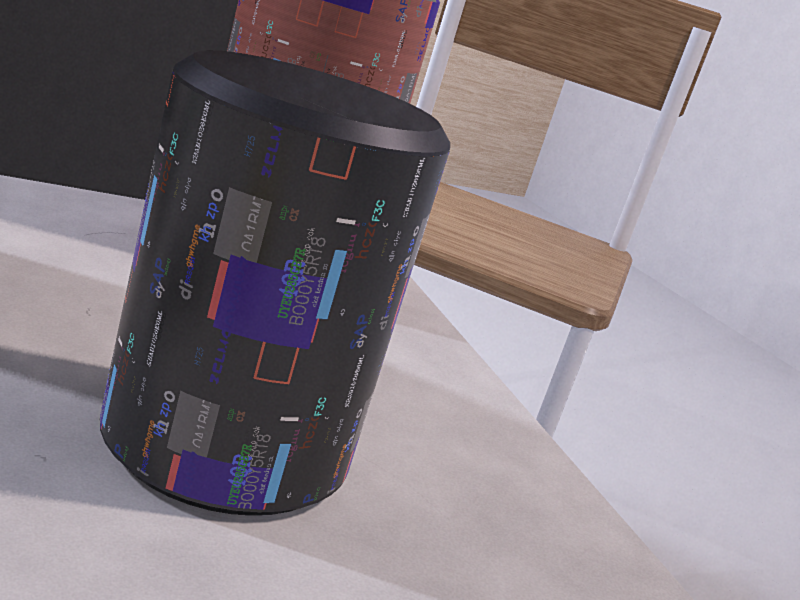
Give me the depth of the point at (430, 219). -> 139.5 centimeters
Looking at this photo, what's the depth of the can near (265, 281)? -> 22.9 centimeters
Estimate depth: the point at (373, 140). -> 22.3 centimeters
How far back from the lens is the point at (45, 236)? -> 39.9 centimeters
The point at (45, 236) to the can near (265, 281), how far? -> 20.6 centimeters
